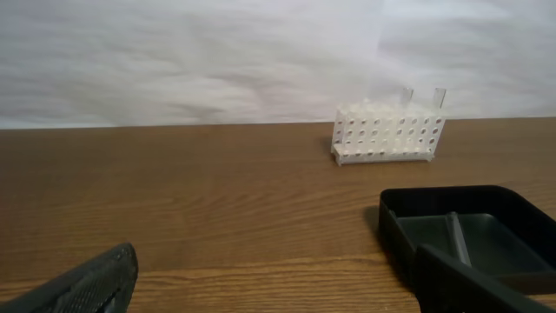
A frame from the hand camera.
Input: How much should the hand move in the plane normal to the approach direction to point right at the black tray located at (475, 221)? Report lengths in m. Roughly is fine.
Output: Move 0.25 m to the right and 0.17 m down.
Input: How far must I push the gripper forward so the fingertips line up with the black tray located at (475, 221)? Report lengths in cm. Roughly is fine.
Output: Close to 24 cm.
